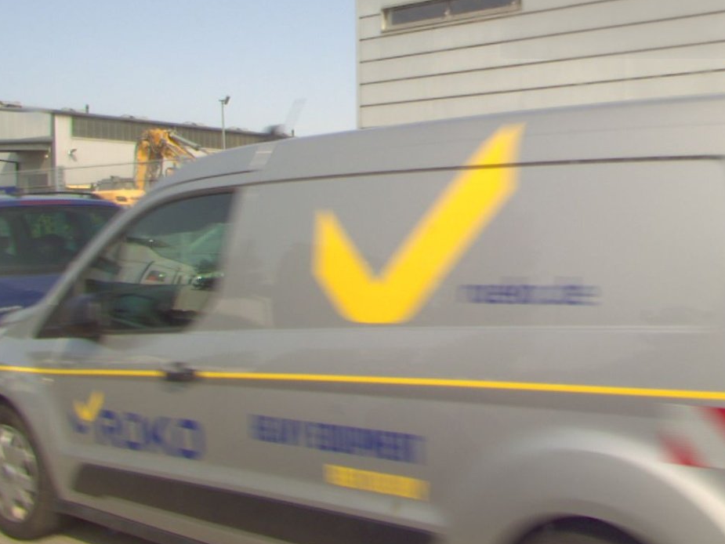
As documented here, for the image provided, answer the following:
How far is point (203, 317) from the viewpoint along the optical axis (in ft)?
10.1

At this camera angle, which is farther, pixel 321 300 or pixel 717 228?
pixel 321 300

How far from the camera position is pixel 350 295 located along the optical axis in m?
2.54

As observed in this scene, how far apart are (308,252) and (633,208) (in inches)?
45.3

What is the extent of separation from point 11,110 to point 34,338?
57056mm

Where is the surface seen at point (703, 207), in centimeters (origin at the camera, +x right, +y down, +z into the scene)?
(86, -15, 183)

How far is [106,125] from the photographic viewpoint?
55003 millimetres

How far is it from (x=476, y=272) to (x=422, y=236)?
0.79 feet

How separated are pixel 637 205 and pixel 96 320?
7.57ft

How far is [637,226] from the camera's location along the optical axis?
1.92m

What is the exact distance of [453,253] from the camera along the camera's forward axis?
2277 mm

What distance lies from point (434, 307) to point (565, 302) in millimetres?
430

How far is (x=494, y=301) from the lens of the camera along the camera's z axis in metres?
2.17

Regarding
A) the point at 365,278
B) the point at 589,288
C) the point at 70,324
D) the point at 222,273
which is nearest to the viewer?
the point at 589,288

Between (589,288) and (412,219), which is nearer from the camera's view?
(589,288)

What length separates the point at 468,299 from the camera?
224 cm

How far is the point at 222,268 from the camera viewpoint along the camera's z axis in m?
2.92

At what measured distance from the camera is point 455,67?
59.8ft

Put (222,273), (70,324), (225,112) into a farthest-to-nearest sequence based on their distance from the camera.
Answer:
1. (225,112)
2. (70,324)
3. (222,273)

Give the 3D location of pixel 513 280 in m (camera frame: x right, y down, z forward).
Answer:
(0.42, 0.02, 2.13)

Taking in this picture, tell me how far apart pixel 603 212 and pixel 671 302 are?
0.98ft

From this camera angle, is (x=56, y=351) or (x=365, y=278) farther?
(x=56, y=351)

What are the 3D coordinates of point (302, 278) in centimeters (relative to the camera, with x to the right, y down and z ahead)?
(-19, 2, 267)
